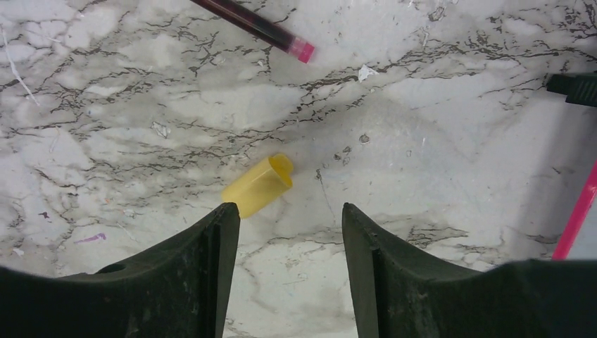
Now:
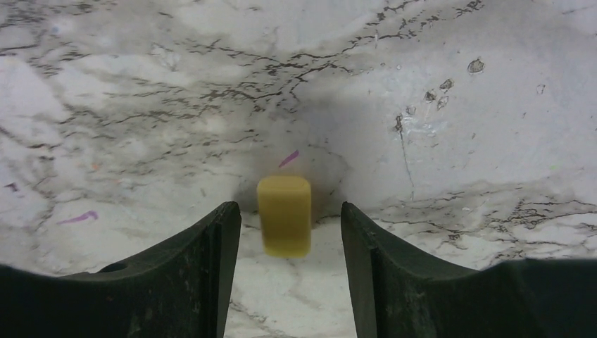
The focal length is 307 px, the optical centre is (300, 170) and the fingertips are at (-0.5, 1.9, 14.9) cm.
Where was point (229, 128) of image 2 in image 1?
[203, 175]
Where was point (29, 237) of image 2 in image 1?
[51, 253]
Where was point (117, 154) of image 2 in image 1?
[124, 192]
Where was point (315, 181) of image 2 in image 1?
[265, 213]
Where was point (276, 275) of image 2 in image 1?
[240, 284]
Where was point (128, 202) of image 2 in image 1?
[129, 226]
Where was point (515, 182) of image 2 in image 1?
[405, 214]
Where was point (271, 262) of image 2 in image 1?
[236, 273]
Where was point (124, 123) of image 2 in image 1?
[131, 171]
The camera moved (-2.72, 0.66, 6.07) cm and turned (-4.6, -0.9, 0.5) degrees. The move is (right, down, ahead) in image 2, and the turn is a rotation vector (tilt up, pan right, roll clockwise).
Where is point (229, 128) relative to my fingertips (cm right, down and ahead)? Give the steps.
In image 1: (203, 175)
Lens distortion: small
With the camera's turn undone = (203, 175) rotated by (4.6, 0.9, -0.5) degrees = (208, 151)
Parallax in y = 151 - 128 = 23 px
Pixels from centre = 151 - 170 = -19 px
Depth = (focal length * move down - pixels from centre * move ahead) / parallax = (307 * 0.66 - (-19) * 6.07) / 23 = (202.62 - (-115.33)) / 23 = 317.95 / 23 = 13.8 cm
Right of the camera = (x - centre x) * depth / focal length = (229 - 300) * 13.8 / 307 = -3.2 cm
Down from the camera = (y - centre y) * depth / focal length = (128 - 170) * 13.8 / 307 = -1.9 cm
From the fingertips = (right, down, depth) - fingertips = (-3.2, -1.9, 13.8) - (-0.5, 1.9, 14.9) = (-2.7, -3.8, -1.1) cm
Is that point where the fingertips would close? no
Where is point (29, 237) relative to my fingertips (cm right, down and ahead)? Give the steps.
In image 1: (51, 253)
Lens distortion: small
With the camera's turn undone = (51, 253) rotated by (4.6, 0.9, -0.5) degrees = (64, 228)
Parallax in x = 64 - 29 = 35 px
Pixels from centre = 64 - 300 = -236 px
Depth = (focal length * move right - pixels from centre * move ahead) / parallax = (307 * (-2.72) - (-236) * 6.07) / 35 = (-835.04 - (-1432.52)) / 35 = 597.48 / 35 = 17.1 cm
Right of the camera: about -15.4 cm
Down from the camera: about 3.8 cm
From the fingertips = (right, down, depth) - fingertips = (-15.4, 3.8, 17.1) - (-0.5, 1.9, 14.9) = (-14.9, 1.9, 2.2) cm
Is that point where the fingertips would close? no
